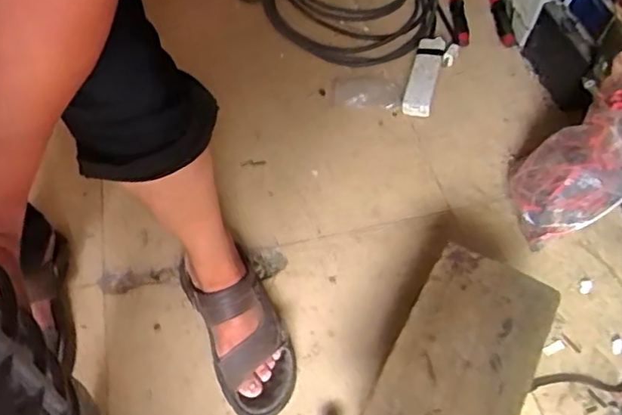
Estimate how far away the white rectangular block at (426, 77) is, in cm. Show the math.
Edges: (436, 37), (415, 117)
Physical size ≈ 16.7 cm
Size in pixels = √((436 − 415)² + (117 − 37)²) = 83 px
Focal length ≈ 570 px
Distance = focal length × physical size ÷ size in pixels = 570 × 16.7 ÷ 83 = 114.7 cm
